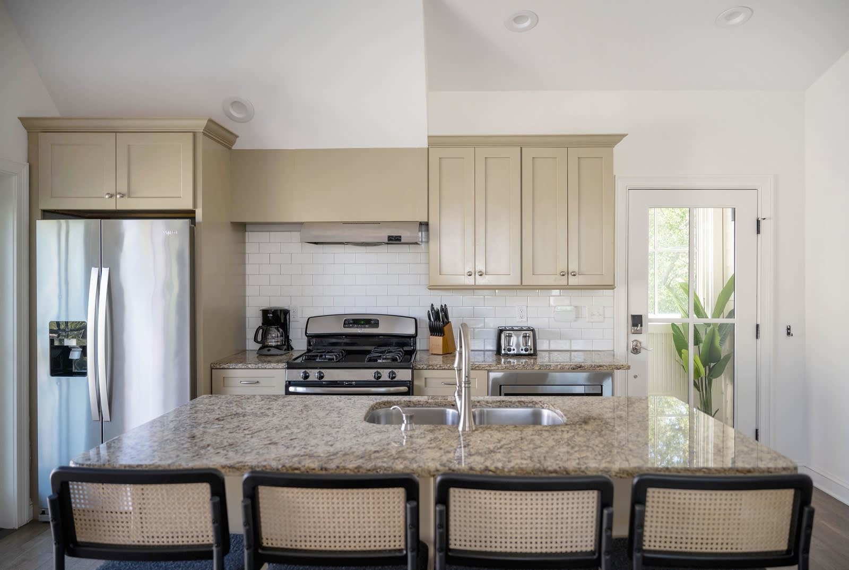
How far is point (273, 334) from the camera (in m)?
3.678
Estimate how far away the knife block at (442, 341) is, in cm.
357.2
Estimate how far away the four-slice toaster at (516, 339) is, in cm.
354.3
